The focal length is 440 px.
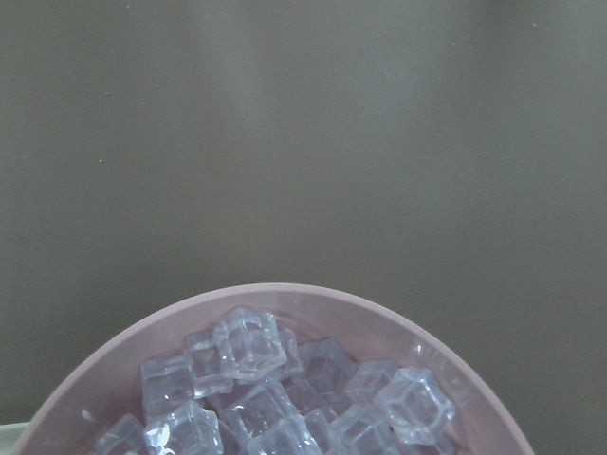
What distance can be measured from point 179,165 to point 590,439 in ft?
1.000

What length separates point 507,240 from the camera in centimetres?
29.2

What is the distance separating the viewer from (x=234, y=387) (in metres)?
0.196

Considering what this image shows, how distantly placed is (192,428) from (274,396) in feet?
0.123

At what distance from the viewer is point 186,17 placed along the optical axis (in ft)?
1.171

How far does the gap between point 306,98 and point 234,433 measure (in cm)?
23.6

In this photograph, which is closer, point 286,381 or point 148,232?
point 286,381

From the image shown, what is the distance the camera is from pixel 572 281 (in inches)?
11.15

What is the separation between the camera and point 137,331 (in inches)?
6.79

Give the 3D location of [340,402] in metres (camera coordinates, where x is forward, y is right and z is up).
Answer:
(0.205, 0.017, -0.080)

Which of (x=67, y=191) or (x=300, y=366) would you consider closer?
(x=300, y=366)

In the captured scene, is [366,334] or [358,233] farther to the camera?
[358,233]

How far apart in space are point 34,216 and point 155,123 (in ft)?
0.335

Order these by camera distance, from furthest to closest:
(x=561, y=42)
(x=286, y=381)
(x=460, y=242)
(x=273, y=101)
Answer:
(x=561, y=42) > (x=273, y=101) > (x=460, y=242) > (x=286, y=381)

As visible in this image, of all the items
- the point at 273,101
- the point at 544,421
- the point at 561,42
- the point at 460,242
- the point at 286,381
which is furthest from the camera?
the point at 561,42

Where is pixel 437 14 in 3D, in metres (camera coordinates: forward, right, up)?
(0.364, 0.110, 0.178)

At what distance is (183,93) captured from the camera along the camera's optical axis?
330 mm

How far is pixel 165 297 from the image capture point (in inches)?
10.81

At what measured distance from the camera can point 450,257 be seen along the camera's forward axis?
0.287m

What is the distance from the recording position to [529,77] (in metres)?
0.342

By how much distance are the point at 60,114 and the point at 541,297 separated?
354 millimetres

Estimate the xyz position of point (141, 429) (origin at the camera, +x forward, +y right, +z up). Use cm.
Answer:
(18.4, -6.8, -8.4)

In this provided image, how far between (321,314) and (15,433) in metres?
0.191
